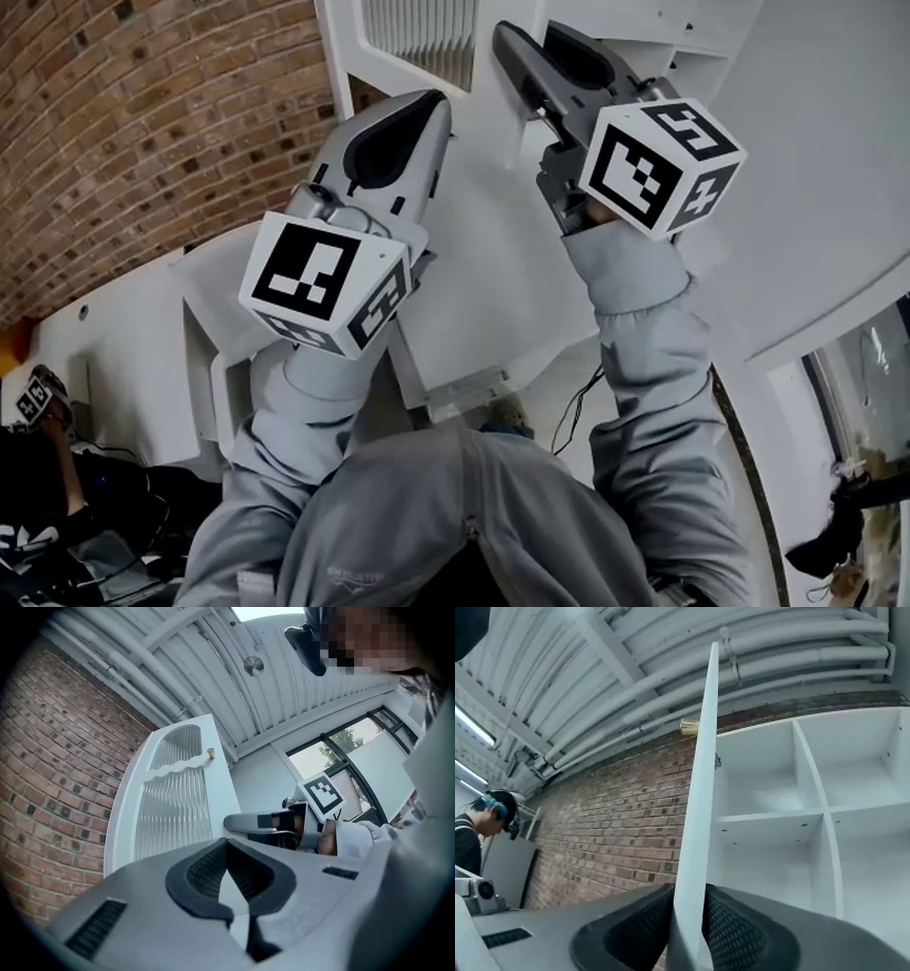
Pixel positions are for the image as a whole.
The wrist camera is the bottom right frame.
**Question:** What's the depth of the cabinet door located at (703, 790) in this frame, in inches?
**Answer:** 4.4 inches

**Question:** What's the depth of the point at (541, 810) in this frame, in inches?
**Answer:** 84.3 inches

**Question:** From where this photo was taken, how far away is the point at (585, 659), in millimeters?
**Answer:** 1216 millimeters

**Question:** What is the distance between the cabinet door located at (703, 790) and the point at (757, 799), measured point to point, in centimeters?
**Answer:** 57.4 centimeters

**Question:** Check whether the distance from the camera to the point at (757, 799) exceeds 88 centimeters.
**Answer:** no

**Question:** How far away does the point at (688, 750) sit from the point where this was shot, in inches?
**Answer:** 44.2 inches

